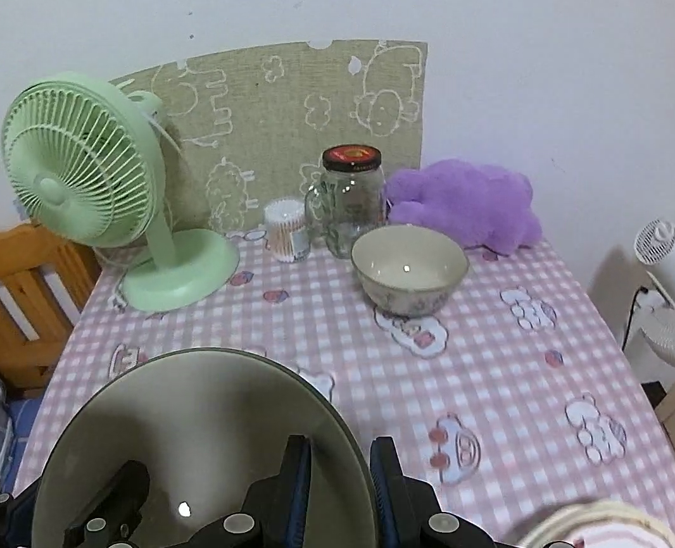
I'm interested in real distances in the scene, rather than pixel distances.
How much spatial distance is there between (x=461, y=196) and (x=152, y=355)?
436mm

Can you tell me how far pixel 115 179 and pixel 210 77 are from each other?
23.4 cm

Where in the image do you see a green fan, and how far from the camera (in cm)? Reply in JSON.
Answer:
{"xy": [88, 183], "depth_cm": 30.2}

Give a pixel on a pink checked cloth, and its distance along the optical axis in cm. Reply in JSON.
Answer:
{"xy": [468, 373], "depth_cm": 36.9}

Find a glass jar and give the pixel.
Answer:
(351, 199)

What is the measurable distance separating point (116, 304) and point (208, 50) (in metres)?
0.359

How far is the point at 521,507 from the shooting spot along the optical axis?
253 millimetres

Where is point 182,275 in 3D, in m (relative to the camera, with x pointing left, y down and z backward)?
(0.202, -0.004, -0.485)

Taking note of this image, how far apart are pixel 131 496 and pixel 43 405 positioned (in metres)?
0.364

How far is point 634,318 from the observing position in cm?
56.4

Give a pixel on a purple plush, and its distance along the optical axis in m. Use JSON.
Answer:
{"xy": [468, 205], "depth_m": 0.501}

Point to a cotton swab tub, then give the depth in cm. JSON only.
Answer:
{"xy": [285, 230], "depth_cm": 49.7}

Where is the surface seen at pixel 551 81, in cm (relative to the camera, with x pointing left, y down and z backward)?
(-31.3, -30.8, -47.5)

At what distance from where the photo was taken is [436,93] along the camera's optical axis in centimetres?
49.7

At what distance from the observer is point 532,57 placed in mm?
454

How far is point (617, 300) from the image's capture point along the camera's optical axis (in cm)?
75.9

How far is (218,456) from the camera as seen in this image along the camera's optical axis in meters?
0.127

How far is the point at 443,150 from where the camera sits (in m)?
0.550

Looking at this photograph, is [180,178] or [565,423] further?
[180,178]

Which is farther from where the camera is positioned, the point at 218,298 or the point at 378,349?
the point at 218,298

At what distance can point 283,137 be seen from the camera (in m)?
0.526

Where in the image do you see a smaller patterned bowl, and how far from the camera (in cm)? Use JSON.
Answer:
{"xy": [409, 268], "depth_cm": 45.8}

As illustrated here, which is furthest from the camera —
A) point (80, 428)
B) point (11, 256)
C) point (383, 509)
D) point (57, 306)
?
point (57, 306)
